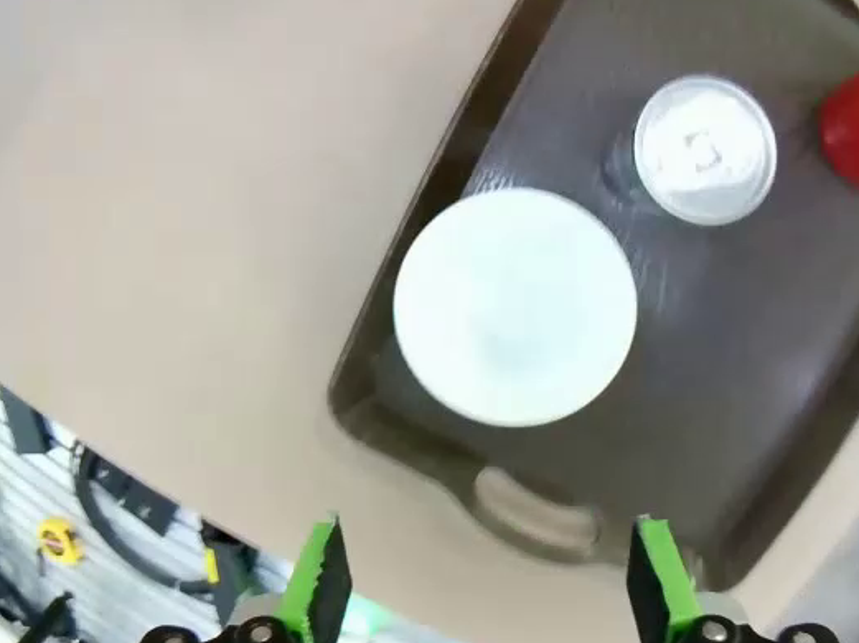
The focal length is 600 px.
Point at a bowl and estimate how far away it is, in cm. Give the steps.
Position in the image: (513, 305)
Edge pixels: (393, 307), (637, 307)
Span in the image = 637 − 393 = 244 px
Actual span ≈ 11.5 cm
Distance from the camera = focal length × actual span ÷ span in the image = 600 × 11.5 ÷ 244 = 28.3 cm
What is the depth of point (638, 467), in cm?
35.3
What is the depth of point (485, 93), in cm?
28.7
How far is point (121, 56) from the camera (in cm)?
30.3
